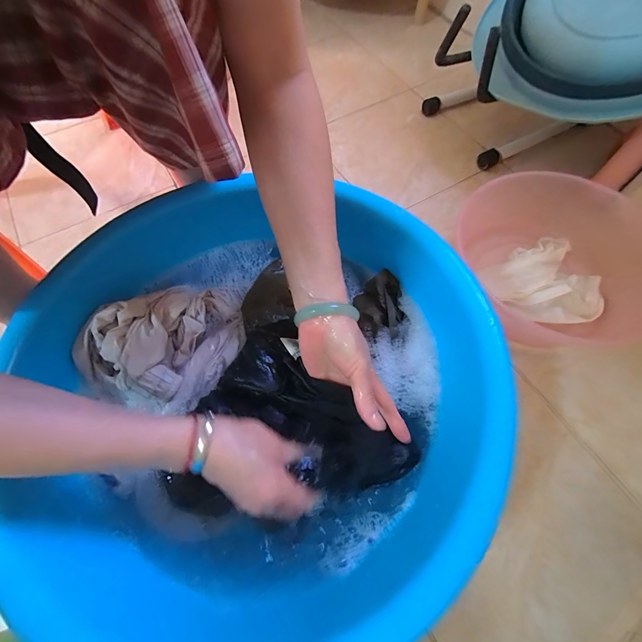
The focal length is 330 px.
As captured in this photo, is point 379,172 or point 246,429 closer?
point 246,429

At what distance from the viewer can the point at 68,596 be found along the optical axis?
10.07 inches

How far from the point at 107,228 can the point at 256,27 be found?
0.982 feet

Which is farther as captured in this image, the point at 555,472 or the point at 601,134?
the point at 601,134

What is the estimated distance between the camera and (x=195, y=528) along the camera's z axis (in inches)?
13.96

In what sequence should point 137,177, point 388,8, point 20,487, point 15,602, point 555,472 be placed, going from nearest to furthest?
point 15,602, point 20,487, point 555,472, point 137,177, point 388,8

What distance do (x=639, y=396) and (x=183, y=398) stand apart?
0.64 meters

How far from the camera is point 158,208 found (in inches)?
17.37

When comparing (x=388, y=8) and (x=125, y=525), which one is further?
(x=388, y=8)

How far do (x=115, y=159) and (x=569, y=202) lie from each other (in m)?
0.89

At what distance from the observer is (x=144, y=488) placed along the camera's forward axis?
1.192ft

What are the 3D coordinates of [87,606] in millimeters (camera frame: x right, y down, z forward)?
(-184, 225, 257)

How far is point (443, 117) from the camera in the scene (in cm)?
73.7

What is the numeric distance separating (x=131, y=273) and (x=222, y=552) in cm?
35.6

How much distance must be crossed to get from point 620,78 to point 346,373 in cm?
57.0

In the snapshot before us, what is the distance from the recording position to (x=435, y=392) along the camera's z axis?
0.39m

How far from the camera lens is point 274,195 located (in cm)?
31.1

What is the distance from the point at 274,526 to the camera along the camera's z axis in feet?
1.18

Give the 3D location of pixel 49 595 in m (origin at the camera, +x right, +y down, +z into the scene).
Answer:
(-0.208, 0.210, 0.249)

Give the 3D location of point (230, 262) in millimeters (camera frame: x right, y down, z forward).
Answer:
(-131, -85, 474)

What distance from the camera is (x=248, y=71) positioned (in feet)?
0.85

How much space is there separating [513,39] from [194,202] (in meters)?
0.58

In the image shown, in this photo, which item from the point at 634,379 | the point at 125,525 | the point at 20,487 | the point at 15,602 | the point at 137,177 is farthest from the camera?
the point at 137,177
